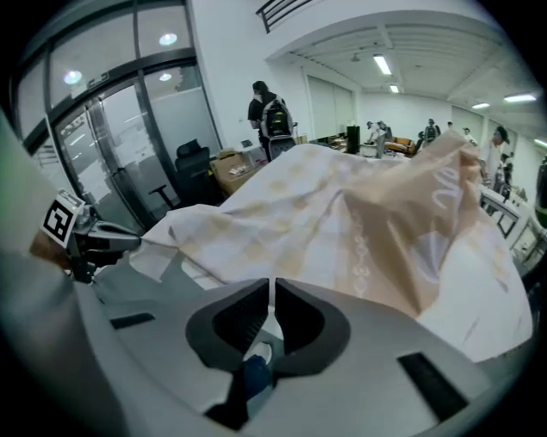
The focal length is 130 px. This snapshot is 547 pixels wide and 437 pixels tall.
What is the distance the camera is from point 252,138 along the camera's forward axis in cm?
207.2

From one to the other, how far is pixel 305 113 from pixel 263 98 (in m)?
2.05

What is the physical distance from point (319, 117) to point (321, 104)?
1.494 ft

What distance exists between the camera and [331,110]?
324.4 centimetres

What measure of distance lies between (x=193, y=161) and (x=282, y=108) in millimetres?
1176

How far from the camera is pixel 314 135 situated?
3018 mm

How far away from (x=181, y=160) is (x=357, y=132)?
211.86 inches

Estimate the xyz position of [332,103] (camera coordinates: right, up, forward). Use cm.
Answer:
(196.0, 375.2, 317.2)

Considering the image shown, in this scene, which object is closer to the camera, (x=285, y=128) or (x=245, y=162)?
(x=285, y=128)

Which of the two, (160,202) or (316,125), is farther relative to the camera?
(316,125)

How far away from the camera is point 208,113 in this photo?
1.69m

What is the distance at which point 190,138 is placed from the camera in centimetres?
171.5

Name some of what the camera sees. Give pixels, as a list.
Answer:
- tablecloth (343, 214)

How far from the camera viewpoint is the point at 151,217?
1726mm

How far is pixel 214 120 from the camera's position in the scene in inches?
68.06

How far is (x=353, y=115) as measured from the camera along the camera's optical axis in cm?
406.2

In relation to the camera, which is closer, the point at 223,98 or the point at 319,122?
the point at 223,98

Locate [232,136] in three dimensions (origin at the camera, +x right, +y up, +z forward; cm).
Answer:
(-68.2, 135.7, 186.9)
